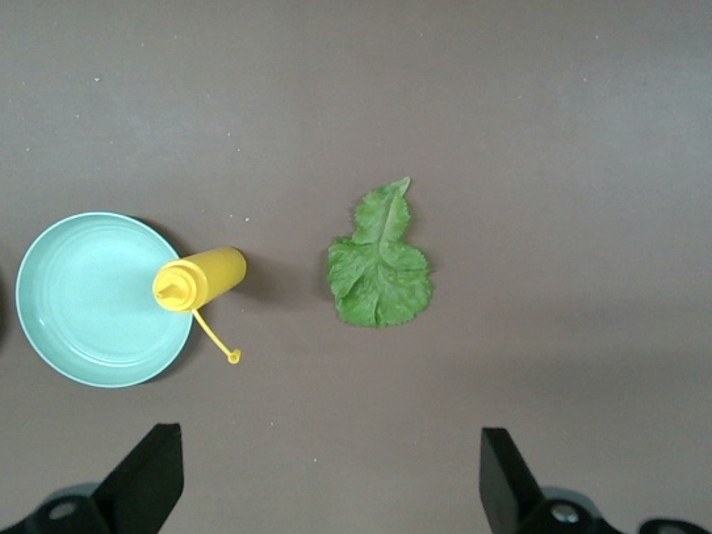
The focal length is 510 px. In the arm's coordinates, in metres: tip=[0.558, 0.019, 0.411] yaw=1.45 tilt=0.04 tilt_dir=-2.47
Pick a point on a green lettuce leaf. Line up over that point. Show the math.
Green lettuce leaf: at (380, 281)
Where the gripper would land: (366, 275)
Error right in the picture ≈ 0.015 m
Error up in the picture ≈ -0.007 m
Picture right, in the arm's axes = (cos(yaw), sin(yaw)) = (cos(1.45), sin(1.45)) = (0.121, 0.993)
Picture up, in the arm's axes = (-sin(yaw), cos(yaw)) = (-0.993, 0.121)
Move = error right × picture right + error up × picture up = 0.015 × (0.121, 0.993) + (-0.007) × (-0.993, 0.121) = (0.009, 0.014) m
Target = tip + move = (0.558, 0.019) + (0.009, 0.014) = (0.567, 0.033) m
Length of the move = √(0.009² + 0.014²) = 0.017 m
Already lined up (within 0.02 m)? 0.017 < 0.02, so yes
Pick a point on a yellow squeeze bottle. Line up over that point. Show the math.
Yellow squeeze bottle: at (187, 284)
Where the gripper would land: (366, 275)
Error right in the picture ≈ -0.147 m
Error up in the picture ≈ 0.012 m
Picture right, in the arm's axes = (cos(yaw), sin(yaw)) = (cos(1.45), sin(1.45)) = (0.121, 0.993)
Picture up, in the arm's axes = (-sin(yaw), cos(yaw)) = (-0.993, 0.121)
Move = error right × picture right + error up × picture up = -0.147 × (0.121, 0.993) + 0.012 × (-0.993, 0.121) = (-0.030, -0.145) m
Target = tip + move = (0.558, 0.019) + (-0.030, -0.145) = (0.528, -0.126) m
Length of the move = √((-0.030)² + (-0.145)²) = 0.148 m
Already lined up (within 0.02 m)? 0.148 ≥ 0.02, so no
